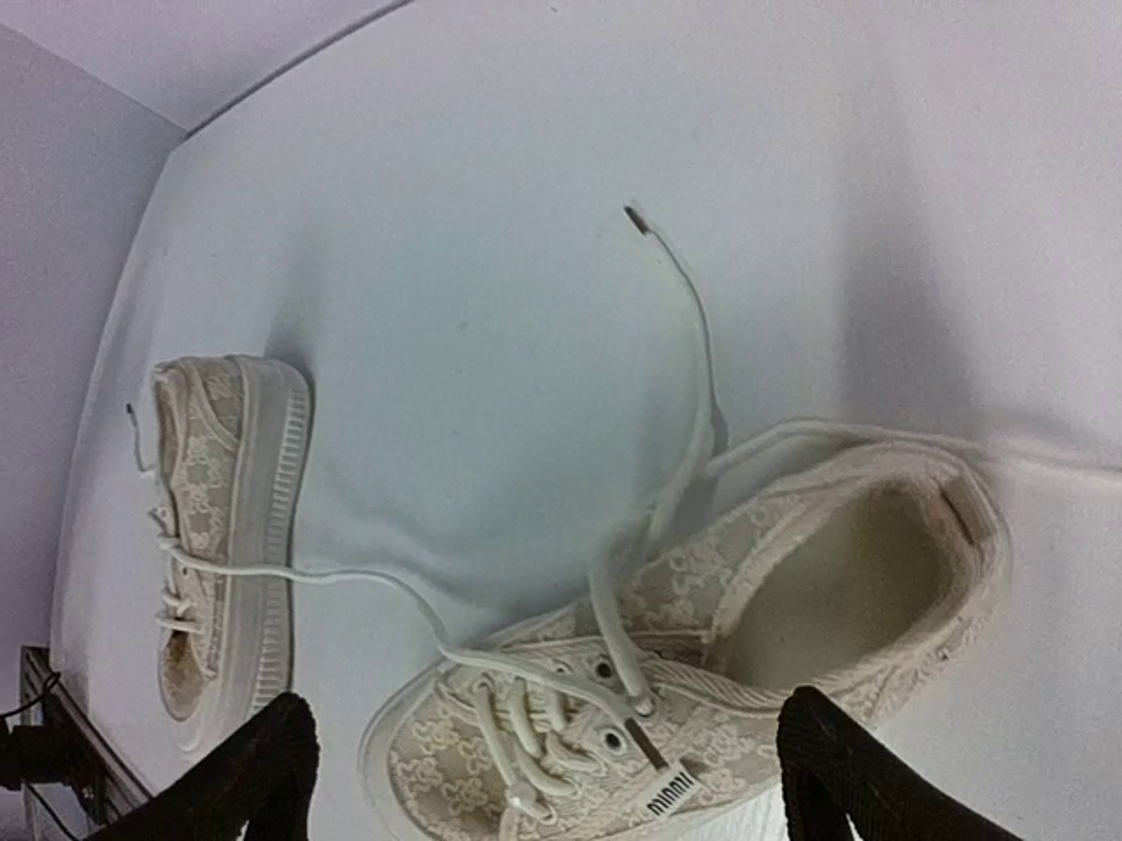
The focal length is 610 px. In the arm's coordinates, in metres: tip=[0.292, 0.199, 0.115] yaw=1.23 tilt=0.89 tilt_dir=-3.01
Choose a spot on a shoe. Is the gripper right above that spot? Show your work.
Shoe: at (614, 717)
Going straight down, the gripper lands at: (662, 682)
Gap right in the picture ≈ -0.015 m
Gap up in the picture ≈ -0.011 m
Picture right, in the arm's axes = (cos(yaw), sin(yaw)) = (cos(1.23), sin(1.23)) = (0.334, 0.942)
Picture up, in the arm's axes = (-sin(yaw), cos(yaw)) = (-0.942, 0.334)
Move = gap right × picture right + gap up × picture up = -0.015 × (0.334, 0.942) + (-0.011) × (-0.942, 0.334) = (0.005, -0.018) m
New position = tip + move = (0.292, 0.199) + (0.005, -0.018) = (0.297, 0.181) m
Distance to move = √(0.005² + (-0.018)²) = 0.019 m
Lined up (within 0.02 m)? 0.019 < 0.02, so yes
